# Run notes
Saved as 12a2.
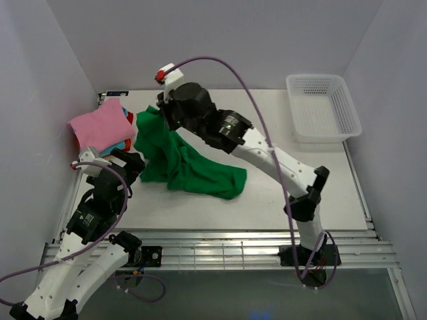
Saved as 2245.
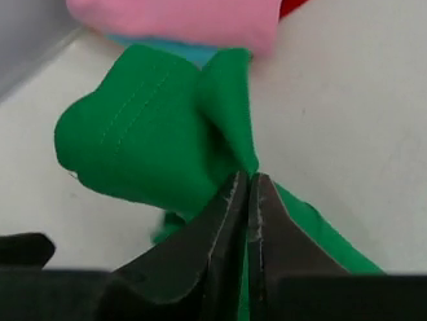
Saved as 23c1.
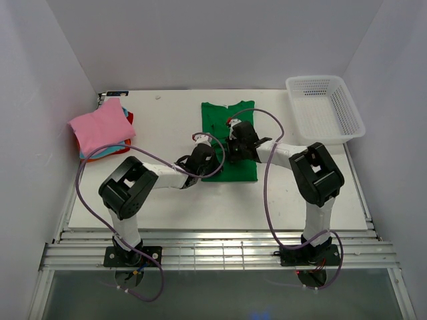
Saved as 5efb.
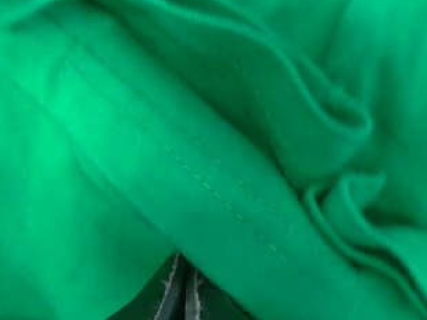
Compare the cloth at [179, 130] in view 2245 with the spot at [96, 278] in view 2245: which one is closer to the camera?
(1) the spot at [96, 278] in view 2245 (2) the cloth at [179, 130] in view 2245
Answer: (1) the spot at [96, 278] in view 2245
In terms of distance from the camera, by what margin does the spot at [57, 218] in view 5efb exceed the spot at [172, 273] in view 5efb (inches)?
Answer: 0.9 inches.
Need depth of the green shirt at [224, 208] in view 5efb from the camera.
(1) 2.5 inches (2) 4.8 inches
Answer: (2) 4.8 inches
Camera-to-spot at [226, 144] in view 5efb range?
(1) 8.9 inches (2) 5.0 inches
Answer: (2) 5.0 inches
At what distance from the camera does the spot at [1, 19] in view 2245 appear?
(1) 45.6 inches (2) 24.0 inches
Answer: (2) 24.0 inches
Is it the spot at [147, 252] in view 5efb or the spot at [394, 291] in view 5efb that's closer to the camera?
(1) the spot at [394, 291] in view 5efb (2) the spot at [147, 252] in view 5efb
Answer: (1) the spot at [394, 291] in view 5efb
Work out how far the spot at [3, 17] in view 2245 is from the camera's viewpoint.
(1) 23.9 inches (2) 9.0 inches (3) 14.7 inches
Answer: (1) 23.9 inches
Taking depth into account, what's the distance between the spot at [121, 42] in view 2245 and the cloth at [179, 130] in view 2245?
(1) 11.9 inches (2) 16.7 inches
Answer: (2) 16.7 inches
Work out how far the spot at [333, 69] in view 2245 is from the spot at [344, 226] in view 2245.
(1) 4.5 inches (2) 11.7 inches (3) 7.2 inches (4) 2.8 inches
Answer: (3) 7.2 inches
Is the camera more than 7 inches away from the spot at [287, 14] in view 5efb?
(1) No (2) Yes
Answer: (1) No
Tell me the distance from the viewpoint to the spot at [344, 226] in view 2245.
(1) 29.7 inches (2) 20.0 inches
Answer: (2) 20.0 inches
